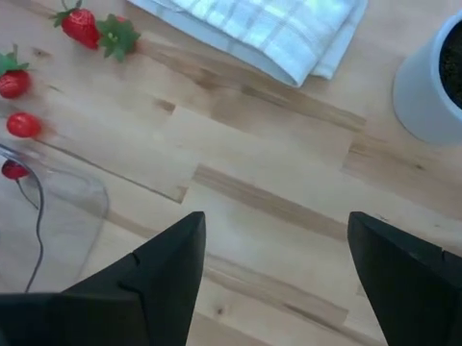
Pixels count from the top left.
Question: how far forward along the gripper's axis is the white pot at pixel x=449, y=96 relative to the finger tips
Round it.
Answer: 6 inches

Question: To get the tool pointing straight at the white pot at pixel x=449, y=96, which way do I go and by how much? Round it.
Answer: Right 5 inches and up 1 inch

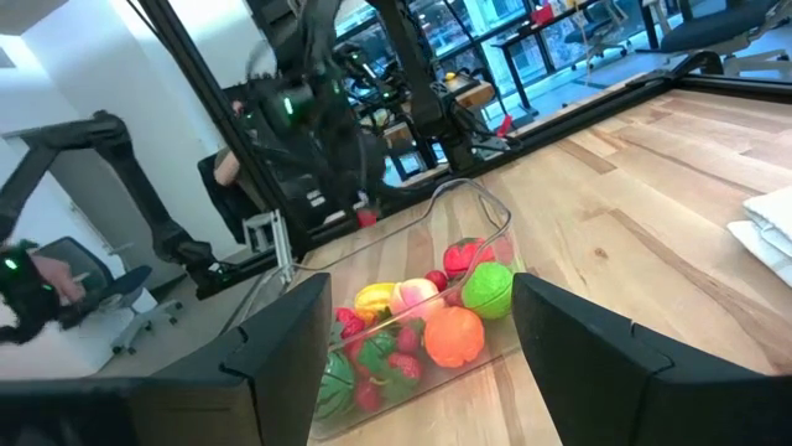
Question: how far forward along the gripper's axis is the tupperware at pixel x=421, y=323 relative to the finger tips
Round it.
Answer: 6 inches

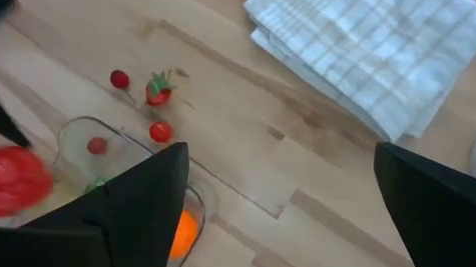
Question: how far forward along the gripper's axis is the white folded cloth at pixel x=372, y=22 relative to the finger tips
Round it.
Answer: 12 inches

